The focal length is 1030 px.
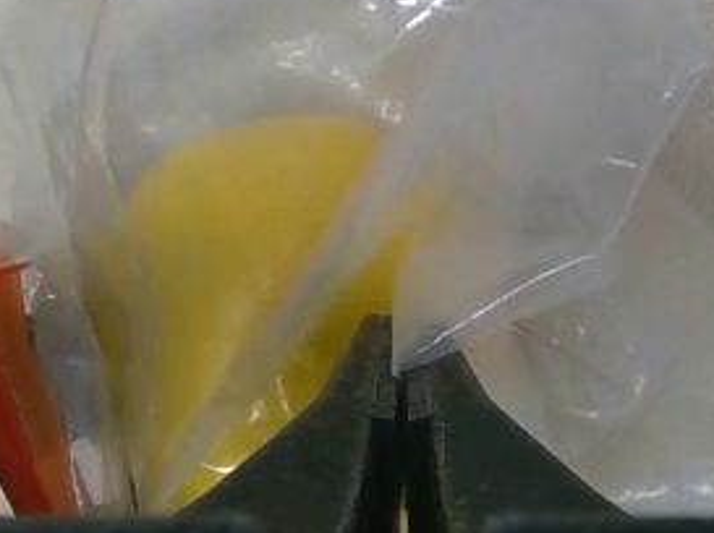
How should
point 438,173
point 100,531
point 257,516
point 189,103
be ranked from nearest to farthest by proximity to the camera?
1. point 100,531
2. point 257,516
3. point 438,173
4. point 189,103

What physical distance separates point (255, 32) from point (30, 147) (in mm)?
72

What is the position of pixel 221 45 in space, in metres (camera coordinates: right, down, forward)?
(-0.027, -0.044, 0.203)

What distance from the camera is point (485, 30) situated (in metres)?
0.17

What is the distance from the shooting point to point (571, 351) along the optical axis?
0.19 m

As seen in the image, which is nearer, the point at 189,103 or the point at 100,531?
the point at 100,531

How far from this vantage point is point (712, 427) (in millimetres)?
187

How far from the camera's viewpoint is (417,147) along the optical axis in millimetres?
168

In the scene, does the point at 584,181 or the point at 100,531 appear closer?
the point at 100,531

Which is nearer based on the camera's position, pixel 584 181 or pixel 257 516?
pixel 257 516

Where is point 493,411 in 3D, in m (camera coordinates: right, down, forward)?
(0.014, 0.015, 0.105)

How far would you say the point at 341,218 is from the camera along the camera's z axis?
0.15m

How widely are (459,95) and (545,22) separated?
19 mm

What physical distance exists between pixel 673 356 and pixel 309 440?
0.11m

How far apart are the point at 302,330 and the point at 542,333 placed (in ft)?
0.20

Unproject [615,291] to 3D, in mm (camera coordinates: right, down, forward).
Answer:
(47, 4, 183)

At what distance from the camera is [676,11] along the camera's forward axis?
0.16 metres

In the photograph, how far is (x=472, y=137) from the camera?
0.17m

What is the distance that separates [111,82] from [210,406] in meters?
0.10

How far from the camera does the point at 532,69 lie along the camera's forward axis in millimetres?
173

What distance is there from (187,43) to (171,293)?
71mm

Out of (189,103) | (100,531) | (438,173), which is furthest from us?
(189,103)

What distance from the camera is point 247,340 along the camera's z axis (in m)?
0.15
